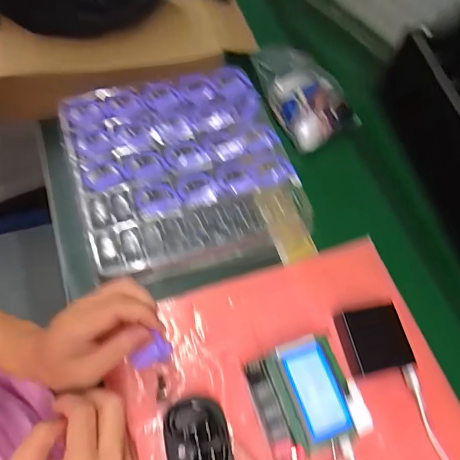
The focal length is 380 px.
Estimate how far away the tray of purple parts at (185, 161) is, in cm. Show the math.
Opposite edges: (77, 198), (283, 145)
Actual size ≈ 26.1 cm
Size in the image = √((283 - 77)² + (198 - 145)²) = 213 px
Depth = focal length × actual size / size in the image = 380 × 26.1 / 213 = 46.6 cm
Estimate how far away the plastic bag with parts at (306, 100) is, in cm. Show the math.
Opposite edges: (267, 46), (325, 144)
Actual size ≈ 17.3 cm
Size in the image = √((325 - 267)² + (144 - 46)²) = 114 px
Depth = focal length × actual size / size in the image = 380 × 17.3 / 114 = 57.7 cm
